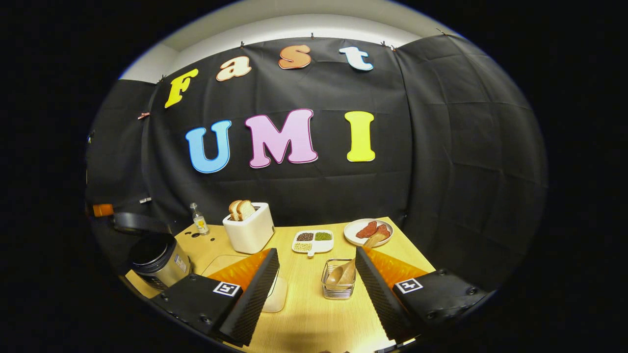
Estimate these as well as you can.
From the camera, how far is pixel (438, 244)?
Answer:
~66.5 cm
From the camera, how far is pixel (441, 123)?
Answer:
~65.6 cm
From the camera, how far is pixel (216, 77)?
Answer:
~62.2 cm
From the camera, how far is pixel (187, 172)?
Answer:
~71.0 cm
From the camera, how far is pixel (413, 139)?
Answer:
~83.6 cm
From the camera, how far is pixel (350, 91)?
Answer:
~77.1 cm
